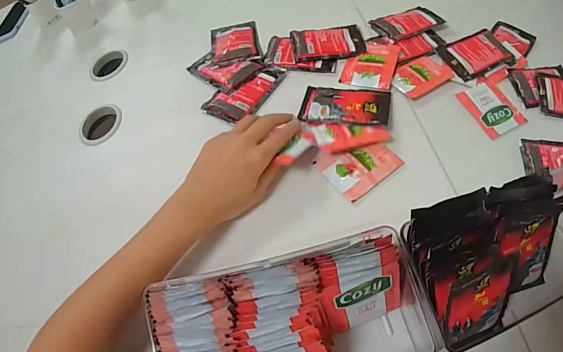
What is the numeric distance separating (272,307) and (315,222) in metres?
0.128

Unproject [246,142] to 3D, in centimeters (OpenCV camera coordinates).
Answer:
(-3.4, -3.1, 38.4)

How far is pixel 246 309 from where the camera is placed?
0.945 feet

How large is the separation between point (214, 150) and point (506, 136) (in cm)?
32.7

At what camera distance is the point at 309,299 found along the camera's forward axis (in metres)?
0.286

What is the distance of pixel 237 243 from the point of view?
38.8 centimetres

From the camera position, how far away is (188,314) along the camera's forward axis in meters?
0.288

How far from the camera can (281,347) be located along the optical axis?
27.5 centimetres

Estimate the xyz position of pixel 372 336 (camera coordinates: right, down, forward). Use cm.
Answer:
(7.5, 14.2, 33.0)

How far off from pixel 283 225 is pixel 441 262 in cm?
16.7

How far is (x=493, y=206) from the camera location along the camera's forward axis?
11.05 inches

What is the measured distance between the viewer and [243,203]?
388 mm

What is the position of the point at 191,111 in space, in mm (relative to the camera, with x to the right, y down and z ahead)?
(-114, -78, 489)

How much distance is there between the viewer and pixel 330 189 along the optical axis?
41.2 centimetres

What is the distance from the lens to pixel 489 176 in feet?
1.296

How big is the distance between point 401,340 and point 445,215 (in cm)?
12.6
